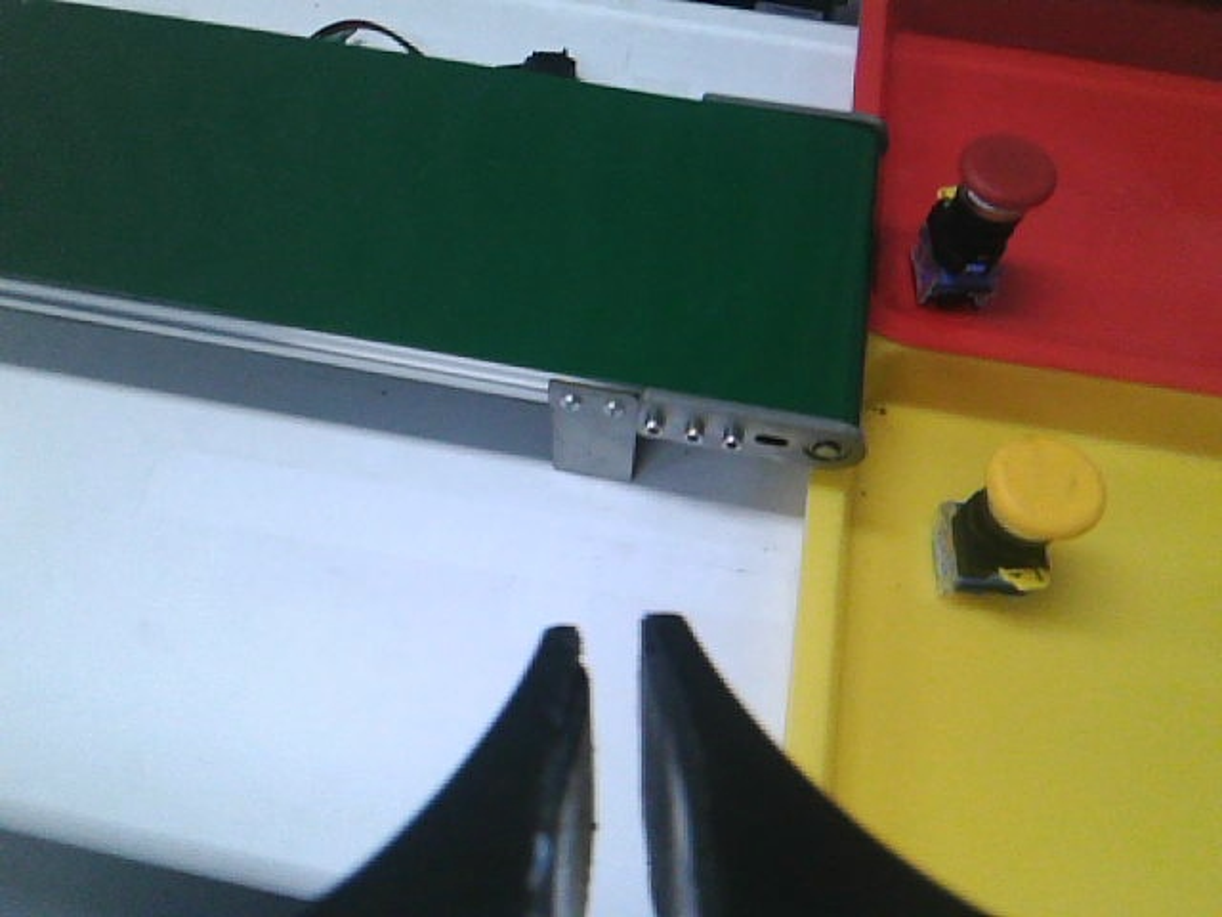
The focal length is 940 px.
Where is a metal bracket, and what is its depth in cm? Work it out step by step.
Position in the image: (592, 415)
Edge pixels: (552, 426), (634, 434)
Apparent size = √((634 − 552)² + (434 − 426)²) = 82 px
Physical size ≈ 3.2 cm
Distance = focal length × physical size / apparent size = 940 × 3.2 / 82 = 36.7 cm
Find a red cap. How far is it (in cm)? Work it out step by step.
Position in the image: (1007, 170)
Edge pixels: (960, 156), (1053, 187)
Apparent size = √((1053 − 960)² + (187 − 156)²) = 98 px
Physical size ≈ 3.7 cm
Distance = focal length × physical size / apparent size = 940 × 3.7 / 98 = 35.5 cm
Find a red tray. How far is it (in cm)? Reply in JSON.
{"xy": [1110, 81], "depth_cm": 51.3}
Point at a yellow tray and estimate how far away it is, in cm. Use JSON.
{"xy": [1028, 744], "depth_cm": 34.1}
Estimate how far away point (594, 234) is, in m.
0.365
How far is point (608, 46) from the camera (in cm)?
51.8
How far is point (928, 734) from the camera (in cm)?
34.3
